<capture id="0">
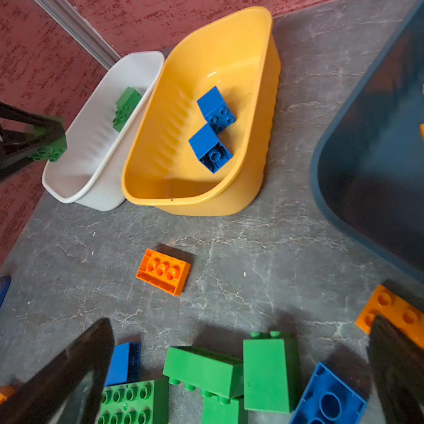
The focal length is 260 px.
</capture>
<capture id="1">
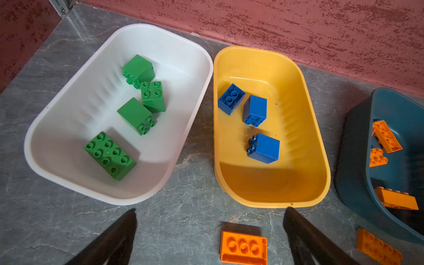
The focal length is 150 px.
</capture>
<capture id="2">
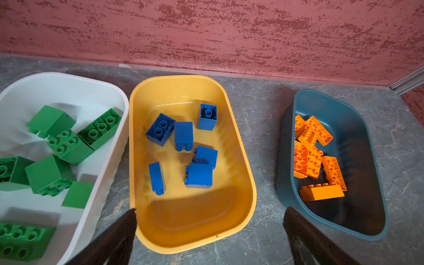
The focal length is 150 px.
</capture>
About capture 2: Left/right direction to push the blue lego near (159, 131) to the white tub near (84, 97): left.
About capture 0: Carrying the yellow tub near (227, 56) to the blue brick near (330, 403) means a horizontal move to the right in the frame.
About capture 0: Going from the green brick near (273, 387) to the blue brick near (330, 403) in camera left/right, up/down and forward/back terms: 0.035 metres right, 0.005 metres down and 0.006 metres back.
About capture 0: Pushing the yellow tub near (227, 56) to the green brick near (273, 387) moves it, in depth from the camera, closer
